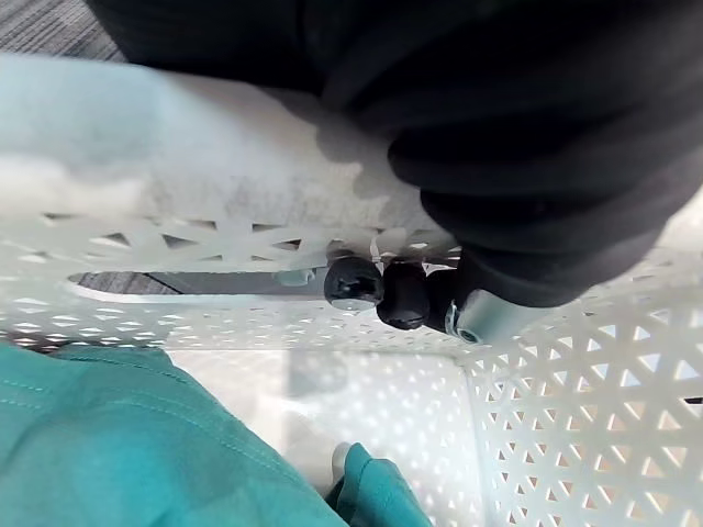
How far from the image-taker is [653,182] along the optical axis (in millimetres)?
46

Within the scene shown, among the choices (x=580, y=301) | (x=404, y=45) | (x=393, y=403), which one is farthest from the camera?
(x=393, y=403)

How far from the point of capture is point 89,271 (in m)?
0.09

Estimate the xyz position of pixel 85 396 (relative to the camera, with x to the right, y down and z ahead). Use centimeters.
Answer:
(-9.5, 4.2, 11.5)

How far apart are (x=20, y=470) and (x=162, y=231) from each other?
88mm

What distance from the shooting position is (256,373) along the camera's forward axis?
0.729 ft

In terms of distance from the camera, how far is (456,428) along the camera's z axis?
0.804 feet

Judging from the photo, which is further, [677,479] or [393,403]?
[393,403]

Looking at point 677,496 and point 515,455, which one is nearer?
point 677,496

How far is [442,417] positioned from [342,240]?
0.21 m

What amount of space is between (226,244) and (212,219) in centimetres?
1.1

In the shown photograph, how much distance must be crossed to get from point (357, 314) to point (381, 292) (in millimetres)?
66

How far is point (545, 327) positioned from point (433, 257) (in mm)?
129

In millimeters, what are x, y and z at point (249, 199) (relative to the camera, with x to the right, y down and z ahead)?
(-21, -14, 63)

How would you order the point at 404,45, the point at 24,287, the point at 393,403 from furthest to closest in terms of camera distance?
the point at 393,403
the point at 24,287
the point at 404,45

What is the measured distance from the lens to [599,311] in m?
0.16

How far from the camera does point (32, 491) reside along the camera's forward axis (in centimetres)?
9.0

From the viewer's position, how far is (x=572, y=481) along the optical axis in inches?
6.33

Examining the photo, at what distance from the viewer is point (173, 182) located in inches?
2.21

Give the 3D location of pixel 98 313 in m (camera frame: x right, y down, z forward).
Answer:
(-0.108, 0.016, 0.137)

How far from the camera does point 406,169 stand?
0.182ft

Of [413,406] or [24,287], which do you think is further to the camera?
[413,406]

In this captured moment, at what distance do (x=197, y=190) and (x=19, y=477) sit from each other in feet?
0.34
